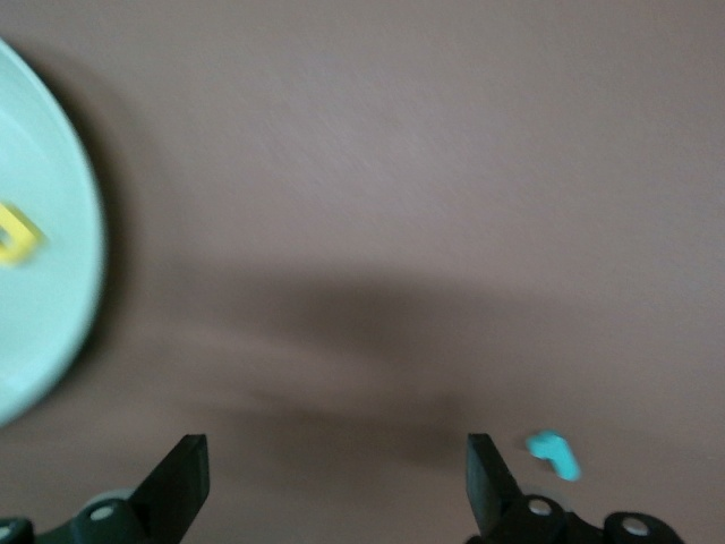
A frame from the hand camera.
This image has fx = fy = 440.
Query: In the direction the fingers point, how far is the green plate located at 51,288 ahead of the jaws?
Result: 4.7 cm
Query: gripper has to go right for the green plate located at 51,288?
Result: No
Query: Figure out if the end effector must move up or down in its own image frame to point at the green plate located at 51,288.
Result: Up
